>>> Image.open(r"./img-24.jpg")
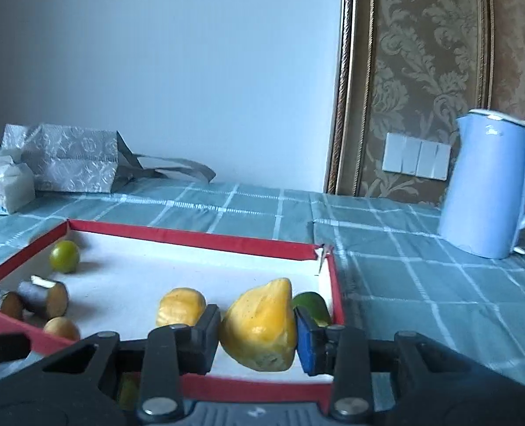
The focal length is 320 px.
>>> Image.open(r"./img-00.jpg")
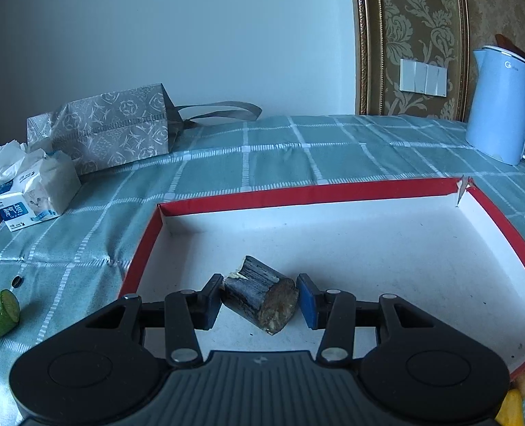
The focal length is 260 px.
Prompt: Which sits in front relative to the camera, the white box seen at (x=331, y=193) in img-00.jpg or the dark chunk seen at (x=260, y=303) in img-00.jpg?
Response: the dark chunk

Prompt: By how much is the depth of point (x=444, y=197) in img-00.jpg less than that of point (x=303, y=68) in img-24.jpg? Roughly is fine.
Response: 0.50 m

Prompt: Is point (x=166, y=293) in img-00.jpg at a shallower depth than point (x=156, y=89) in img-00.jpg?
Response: yes

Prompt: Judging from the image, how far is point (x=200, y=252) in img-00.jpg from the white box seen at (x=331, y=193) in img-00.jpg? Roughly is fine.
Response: approx. 0.12 m

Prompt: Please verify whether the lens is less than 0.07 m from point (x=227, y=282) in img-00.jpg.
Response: no

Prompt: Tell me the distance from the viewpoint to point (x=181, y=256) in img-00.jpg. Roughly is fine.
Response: approx. 0.20 m

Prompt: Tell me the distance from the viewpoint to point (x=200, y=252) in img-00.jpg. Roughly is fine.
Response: approx. 0.21 m

